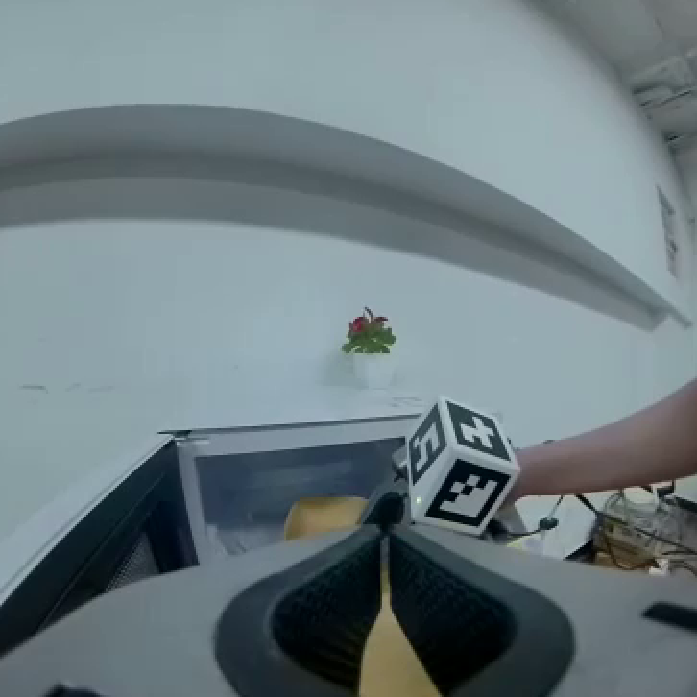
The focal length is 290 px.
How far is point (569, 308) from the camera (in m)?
1.016
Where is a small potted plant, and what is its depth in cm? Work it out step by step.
Location: (369, 338)
Edges: (342, 348), (390, 348)
Span in pixels = 390 - 342 = 48 px
Physical span ≈ 10.1 cm
Depth = focal length * physical span / span in pixels = 290 * 10.1 / 48 = 61.0 cm
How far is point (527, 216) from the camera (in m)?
0.715
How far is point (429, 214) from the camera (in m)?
0.710
